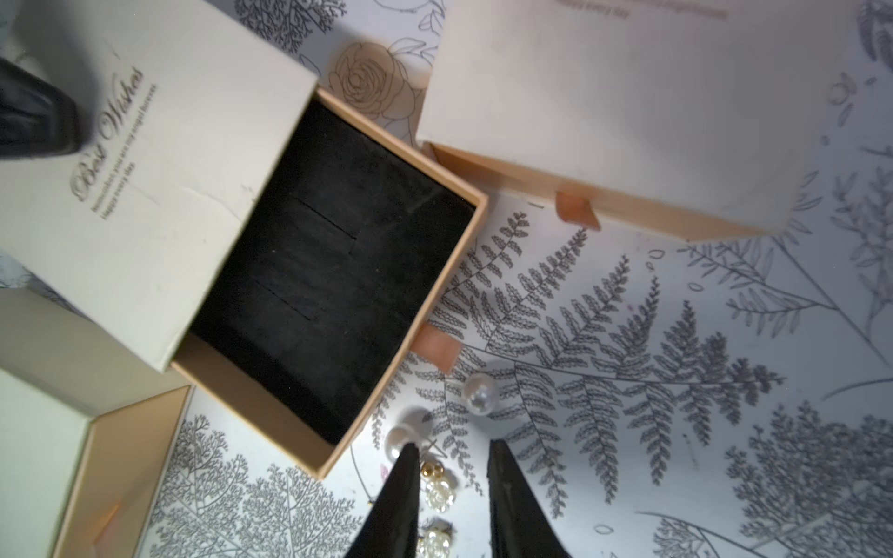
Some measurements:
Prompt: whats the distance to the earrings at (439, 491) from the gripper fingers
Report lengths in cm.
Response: 3.5 centimeters

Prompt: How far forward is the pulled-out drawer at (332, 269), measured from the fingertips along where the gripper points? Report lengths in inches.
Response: 1.1 inches

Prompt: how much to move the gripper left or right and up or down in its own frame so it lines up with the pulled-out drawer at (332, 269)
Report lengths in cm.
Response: left: 3.8 centimeters / up: 4.6 centimeters

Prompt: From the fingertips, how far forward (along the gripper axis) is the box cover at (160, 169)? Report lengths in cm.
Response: 3.1 centimeters

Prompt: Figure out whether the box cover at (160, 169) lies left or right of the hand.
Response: left

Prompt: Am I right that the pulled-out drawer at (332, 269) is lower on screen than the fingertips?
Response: no

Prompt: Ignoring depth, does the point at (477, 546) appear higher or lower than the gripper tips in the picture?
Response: lower

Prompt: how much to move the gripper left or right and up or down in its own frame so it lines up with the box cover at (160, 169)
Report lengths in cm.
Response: left: 8.5 centimeters / up: 7.5 centimeters

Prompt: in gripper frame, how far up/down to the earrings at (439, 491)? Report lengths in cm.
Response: down: 3.2 centimeters

